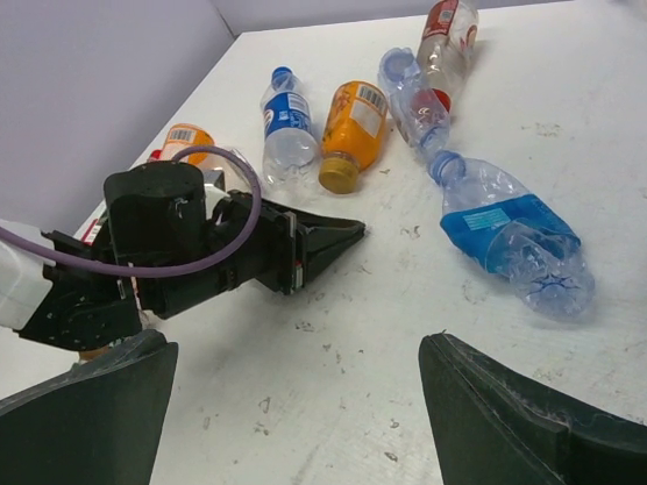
> If I crop the image to keep only what lies right of the gripper, will the blue-labelled bottle at column 499, row 223 still be in the crop?
yes
> Sorting the blue-labelled bottle at column 499, row 223 and the orange bottle at column 358, row 107 by pixel row counted from the top, largest first, which ends up first in the list: the blue-labelled bottle at column 499, row 223 or the orange bottle at column 358, row 107?
the blue-labelled bottle
> If the blue-labelled bottle at column 499, row 223 shifted slightly left in the frame, would the horizontal distance between the blue-labelled bottle at column 499, row 223 and the orange bottle at column 358, row 107 shrink?
yes
> Which of left or right would make the claim 'the orange bottle at column 358, row 107 isn't on the gripper's ___' the truth, judging by the camera view?
left
